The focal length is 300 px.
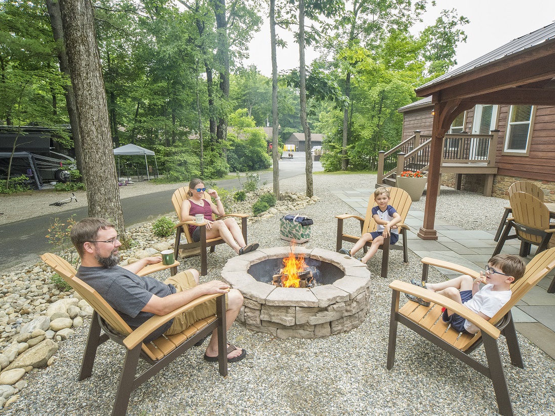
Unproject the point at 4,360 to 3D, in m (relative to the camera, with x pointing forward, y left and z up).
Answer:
(2.17, 1.92, -1.07)

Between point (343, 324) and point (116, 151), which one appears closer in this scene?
point (343, 324)

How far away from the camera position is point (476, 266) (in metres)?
3.79

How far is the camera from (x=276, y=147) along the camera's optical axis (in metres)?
7.18

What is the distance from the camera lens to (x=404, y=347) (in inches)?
91.6

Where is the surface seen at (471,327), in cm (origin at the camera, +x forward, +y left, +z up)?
(186, -121, -75)

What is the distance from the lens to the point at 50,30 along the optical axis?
11.6 m

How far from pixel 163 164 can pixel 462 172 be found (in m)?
14.3

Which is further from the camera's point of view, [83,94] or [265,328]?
[83,94]

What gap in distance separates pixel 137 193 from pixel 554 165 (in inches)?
493

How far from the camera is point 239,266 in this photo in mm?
2957

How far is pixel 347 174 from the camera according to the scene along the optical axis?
662 inches

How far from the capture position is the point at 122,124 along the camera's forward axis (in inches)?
641

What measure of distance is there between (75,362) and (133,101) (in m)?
16.2

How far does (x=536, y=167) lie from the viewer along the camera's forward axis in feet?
25.2

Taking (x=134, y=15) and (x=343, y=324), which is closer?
(x=343, y=324)

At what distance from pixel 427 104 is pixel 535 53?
947cm

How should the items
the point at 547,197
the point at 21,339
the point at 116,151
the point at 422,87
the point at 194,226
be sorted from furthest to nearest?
the point at 116,151, the point at 547,197, the point at 422,87, the point at 194,226, the point at 21,339

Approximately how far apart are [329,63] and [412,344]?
1228 cm

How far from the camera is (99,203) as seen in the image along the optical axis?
427 cm

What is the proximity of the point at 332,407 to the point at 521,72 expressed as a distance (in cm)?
365

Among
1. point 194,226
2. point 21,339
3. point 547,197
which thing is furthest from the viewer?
point 547,197

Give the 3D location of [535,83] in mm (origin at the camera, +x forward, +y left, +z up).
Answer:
(4458, -3873, 1871)
